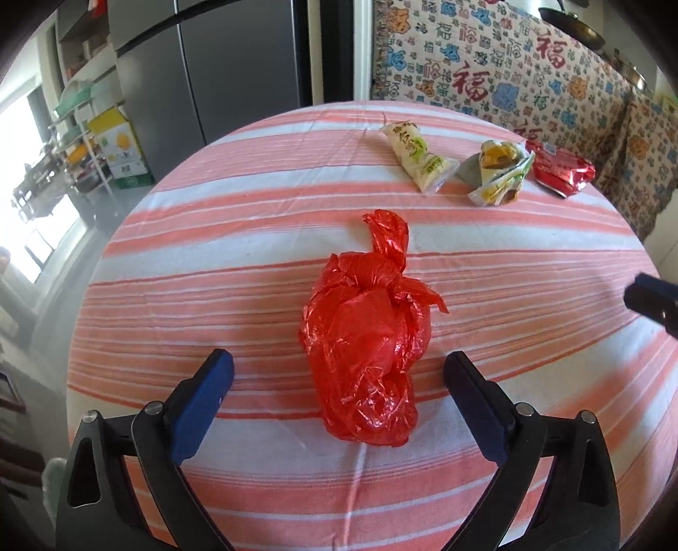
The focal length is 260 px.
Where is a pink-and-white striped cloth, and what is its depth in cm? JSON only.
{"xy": [202, 275], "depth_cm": 14.3}
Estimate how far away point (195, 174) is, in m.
0.215
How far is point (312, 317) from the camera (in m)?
0.090
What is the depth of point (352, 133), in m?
0.255
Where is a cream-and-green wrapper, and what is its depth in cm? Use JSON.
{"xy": [417, 160], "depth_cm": 18.9}
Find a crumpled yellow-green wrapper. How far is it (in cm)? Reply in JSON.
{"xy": [500, 173], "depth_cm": 15.7}
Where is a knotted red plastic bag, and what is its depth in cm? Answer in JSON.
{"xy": [365, 339], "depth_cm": 8.1}
